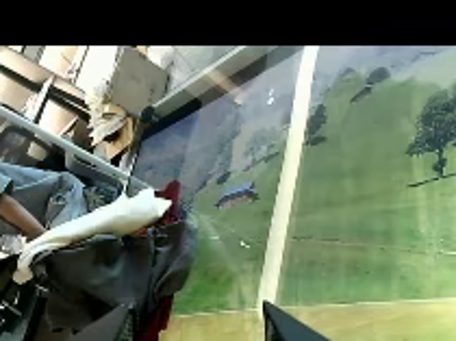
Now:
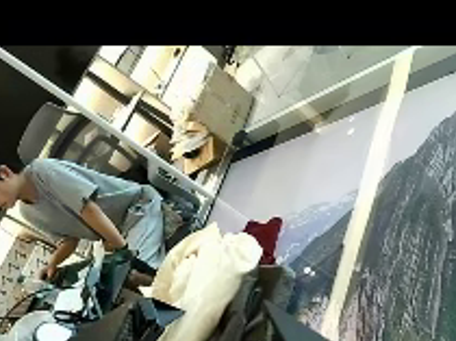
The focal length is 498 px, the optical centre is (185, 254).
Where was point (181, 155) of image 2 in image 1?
[101, 139]
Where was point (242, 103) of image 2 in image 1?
[157, 80]
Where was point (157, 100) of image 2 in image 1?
[70, 85]
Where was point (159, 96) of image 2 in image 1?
[72, 81]
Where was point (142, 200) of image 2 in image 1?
[62, 189]
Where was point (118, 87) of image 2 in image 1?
[27, 75]
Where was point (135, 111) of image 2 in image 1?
[48, 99]
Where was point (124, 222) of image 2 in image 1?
[46, 213]
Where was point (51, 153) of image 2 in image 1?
out of view
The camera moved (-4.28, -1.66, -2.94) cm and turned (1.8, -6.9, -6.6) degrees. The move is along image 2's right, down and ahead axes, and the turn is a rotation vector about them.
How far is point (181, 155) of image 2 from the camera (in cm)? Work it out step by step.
Same point in image 1: (101, 139)
Lens distortion: small
Without the rotation = (101, 139) rotated by (-1.8, 6.9, 6.6) degrees = (175, 151)
Disparity in x = 175 - 181 = -6 px, too small to triangulate
Estimated depth ≈ 351.4 cm
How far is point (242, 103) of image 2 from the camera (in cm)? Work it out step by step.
Same point in image 1: (157, 80)
Lens distortion: small
Without the rotation = (157, 80) rotated by (-1.8, 6.9, 6.6) degrees = (236, 98)
Disparity in x = 236 - 242 = -6 px, too small to triangulate
Estimated depth ≈ 360.7 cm
